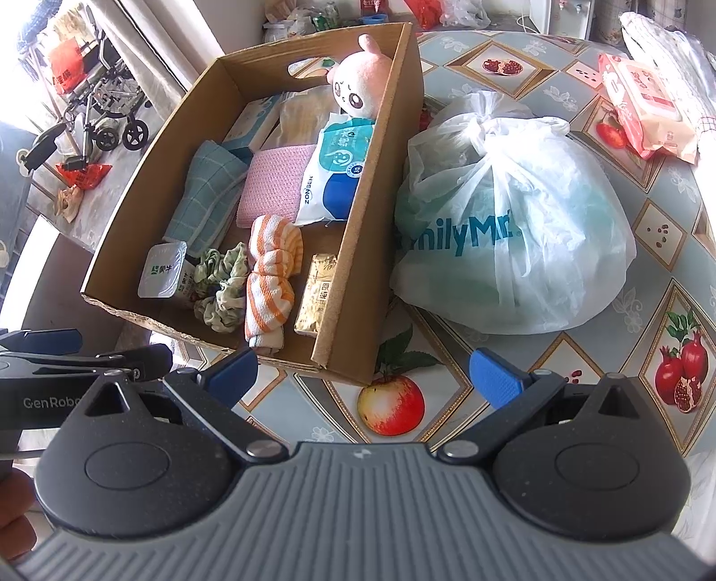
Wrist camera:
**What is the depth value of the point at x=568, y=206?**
The depth of the point at x=568, y=206 is 19.1 cm.

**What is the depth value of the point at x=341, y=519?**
The depth of the point at x=341, y=519 is 4.0 cm.

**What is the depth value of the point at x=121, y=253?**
The depth of the point at x=121, y=253 is 29.1 cm.

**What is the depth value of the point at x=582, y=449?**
The depth of the point at x=582, y=449 is 4.9 cm.

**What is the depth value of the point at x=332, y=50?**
The depth of the point at x=332, y=50 is 35.8 cm.

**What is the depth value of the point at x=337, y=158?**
The depth of the point at x=337, y=158 is 31.5 cm.

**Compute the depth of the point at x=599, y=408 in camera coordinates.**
The z-distance from the camera to the point at x=599, y=408 is 6.3 cm.

